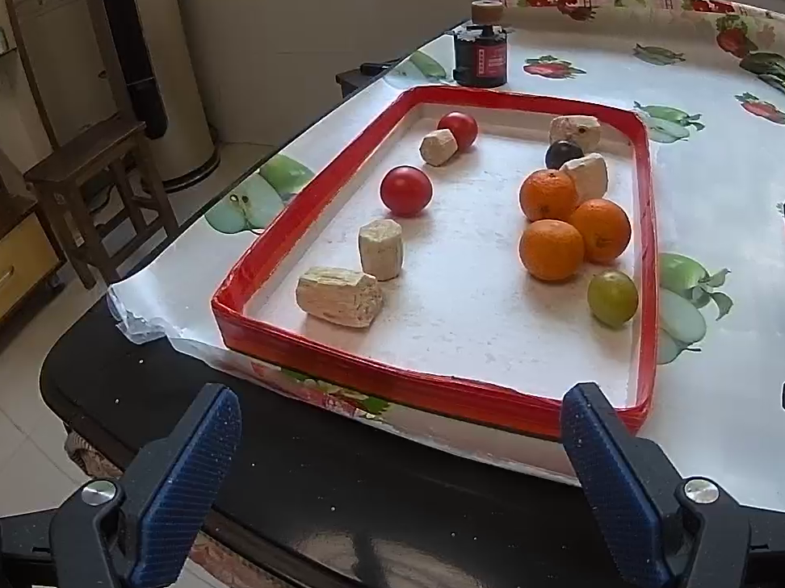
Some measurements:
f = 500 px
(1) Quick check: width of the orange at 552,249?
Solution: Looks like 3.5 cm.
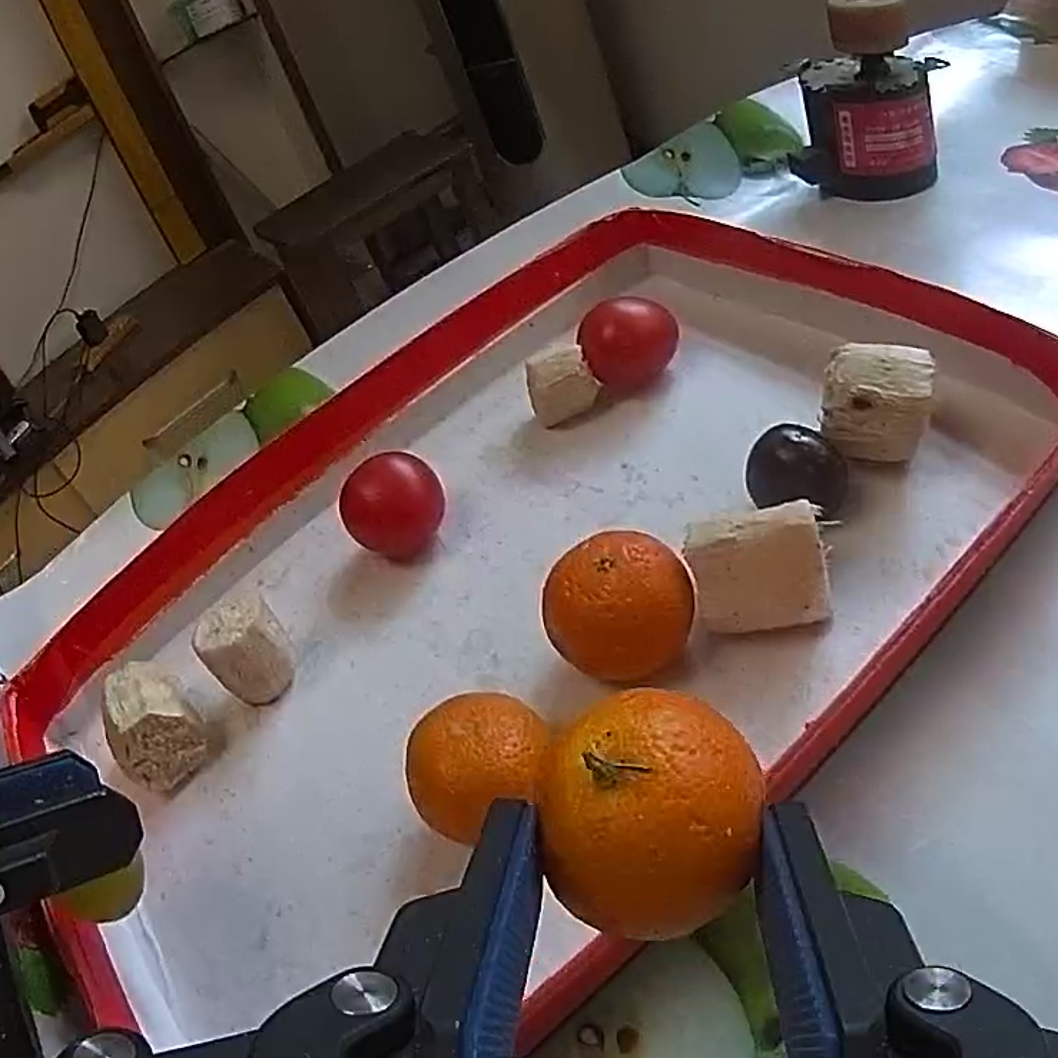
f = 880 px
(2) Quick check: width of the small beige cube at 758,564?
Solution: Looks like 3.1 cm.
